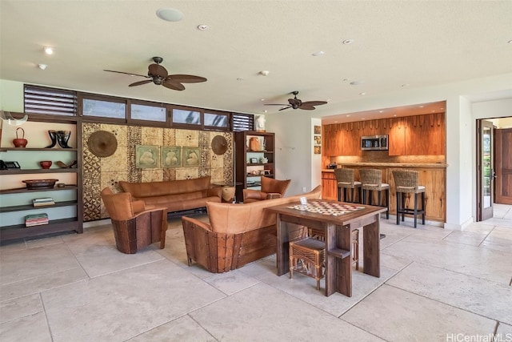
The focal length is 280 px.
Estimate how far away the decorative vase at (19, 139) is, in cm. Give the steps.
Edge pixels: (20, 127), (20, 148)
Actual span ≈ 35.5 cm
Span in the image = 148 − 127 = 21 px
Depth = focal length × actual span / span in the image = 280 × 35.5 / 21 = 473.3 cm
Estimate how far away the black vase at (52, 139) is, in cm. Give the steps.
Edge pixels: (53, 130), (50, 148)
Actual span ≈ 33.6 cm
Span in the image = √((53 − 50)² + (148 − 130)²) = 18 px
Depth = focal length × actual span / span in the image = 280 × 33.6 / 18 = 522.7 cm
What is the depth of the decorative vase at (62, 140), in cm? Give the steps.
Edge pixels: (63, 130), (63, 148)
Actual span ≈ 32.5 cm
Span in the image = 148 − 130 = 18 px
Depth = focal length × actual span / span in the image = 280 × 32.5 / 18 = 505.6 cm
